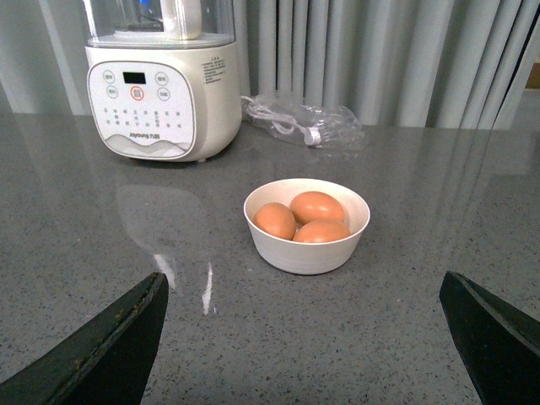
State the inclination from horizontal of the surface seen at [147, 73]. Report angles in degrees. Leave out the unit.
90
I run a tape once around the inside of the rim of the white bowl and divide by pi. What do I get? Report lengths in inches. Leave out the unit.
4
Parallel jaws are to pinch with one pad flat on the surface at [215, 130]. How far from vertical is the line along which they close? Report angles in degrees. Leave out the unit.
87
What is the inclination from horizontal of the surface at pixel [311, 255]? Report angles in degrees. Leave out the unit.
75
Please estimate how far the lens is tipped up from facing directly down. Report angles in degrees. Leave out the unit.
60
